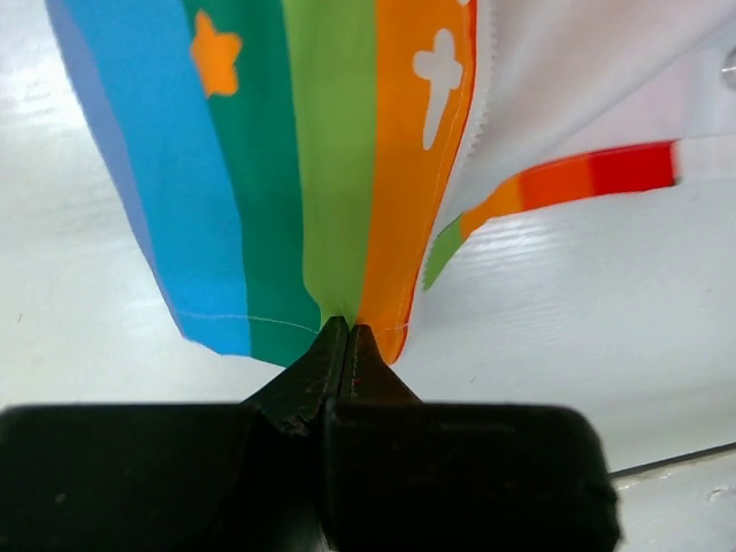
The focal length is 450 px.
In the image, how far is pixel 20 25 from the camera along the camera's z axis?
15.9cm

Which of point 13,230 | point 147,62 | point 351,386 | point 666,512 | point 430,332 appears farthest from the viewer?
point 666,512

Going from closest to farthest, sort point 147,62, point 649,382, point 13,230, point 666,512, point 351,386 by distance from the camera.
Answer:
point 351,386
point 147,62
point 13,230
point 649,382
point 666,512

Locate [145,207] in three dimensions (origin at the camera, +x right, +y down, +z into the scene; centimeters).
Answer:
(-9.4, -3.1, 19.0)

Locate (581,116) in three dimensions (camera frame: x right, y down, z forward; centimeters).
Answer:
(9.5, -7.3, 20.0)

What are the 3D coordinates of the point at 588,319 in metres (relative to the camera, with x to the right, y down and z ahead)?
(0.124, 0.022, 0.254)

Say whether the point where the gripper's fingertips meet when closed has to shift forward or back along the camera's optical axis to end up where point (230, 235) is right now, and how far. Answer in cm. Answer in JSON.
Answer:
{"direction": "forward", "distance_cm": 4.9}

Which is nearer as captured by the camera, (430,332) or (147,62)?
(147,62)

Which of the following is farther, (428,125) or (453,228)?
(453,228)

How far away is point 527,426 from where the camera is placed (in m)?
0.033

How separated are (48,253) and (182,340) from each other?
0.224 ft

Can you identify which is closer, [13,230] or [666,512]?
[13,230]

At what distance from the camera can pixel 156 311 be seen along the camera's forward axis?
21.2 cm

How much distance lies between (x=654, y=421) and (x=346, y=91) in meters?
0.288

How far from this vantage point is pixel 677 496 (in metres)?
0.330

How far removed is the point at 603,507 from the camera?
30mm

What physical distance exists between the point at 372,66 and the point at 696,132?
0.165 metres

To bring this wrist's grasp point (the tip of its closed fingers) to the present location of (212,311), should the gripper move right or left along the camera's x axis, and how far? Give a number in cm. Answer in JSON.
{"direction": "left", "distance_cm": 6.8}

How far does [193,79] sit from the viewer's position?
170 mm

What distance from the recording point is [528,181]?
21.4 cm

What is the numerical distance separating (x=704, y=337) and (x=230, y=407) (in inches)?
12.69

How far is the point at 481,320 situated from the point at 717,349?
16.3 centimetres

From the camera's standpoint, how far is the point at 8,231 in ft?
0.614

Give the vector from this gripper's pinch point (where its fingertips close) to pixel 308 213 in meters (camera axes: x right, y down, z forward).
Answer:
(-0.019, -0.045, 0.042)

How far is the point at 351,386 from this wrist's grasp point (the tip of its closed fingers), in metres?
0.061

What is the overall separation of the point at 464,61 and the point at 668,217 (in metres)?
0.142

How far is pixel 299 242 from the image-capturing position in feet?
0.649
